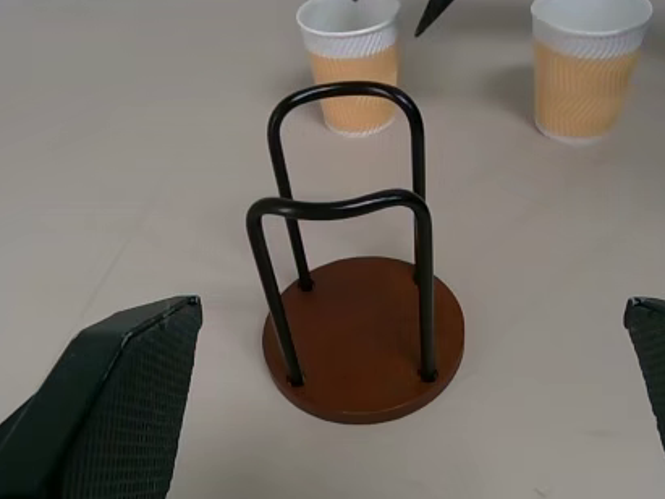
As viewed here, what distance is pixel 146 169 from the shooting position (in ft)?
1.508

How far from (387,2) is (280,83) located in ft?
0.376

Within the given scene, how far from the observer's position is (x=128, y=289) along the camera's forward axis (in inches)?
14.57

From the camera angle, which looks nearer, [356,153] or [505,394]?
[505,394]

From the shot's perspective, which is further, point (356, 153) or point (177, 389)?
point (356, 153)

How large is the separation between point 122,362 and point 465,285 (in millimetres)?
280

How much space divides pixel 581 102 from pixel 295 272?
21.1 cm

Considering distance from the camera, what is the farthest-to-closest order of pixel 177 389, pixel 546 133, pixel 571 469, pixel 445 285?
1. pixel 546 133
2. pixel 445 285
3. pixel 571 469
4. pixel 177 389

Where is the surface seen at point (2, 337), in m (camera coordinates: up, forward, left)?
(-0.050, 0.357, 0.185)

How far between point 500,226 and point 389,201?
174mm

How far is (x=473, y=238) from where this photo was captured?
36.2 centimetres

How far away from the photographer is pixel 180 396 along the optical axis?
93 millimetres

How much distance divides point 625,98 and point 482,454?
0.299 metres

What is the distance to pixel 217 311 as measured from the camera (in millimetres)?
346

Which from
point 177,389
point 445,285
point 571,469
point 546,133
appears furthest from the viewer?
point 546,133

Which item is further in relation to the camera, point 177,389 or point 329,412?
point 329,412

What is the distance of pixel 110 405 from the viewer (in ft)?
0.228

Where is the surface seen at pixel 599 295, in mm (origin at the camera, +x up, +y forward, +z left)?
(-24, 321, -136)

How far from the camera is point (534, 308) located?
32.0 centimetres

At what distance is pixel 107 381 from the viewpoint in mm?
70

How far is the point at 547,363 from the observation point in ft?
0.970

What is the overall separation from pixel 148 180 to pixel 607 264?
0.994 feet

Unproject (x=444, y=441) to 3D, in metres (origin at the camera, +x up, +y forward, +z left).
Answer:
(-0.084, 0.275, -0.049)
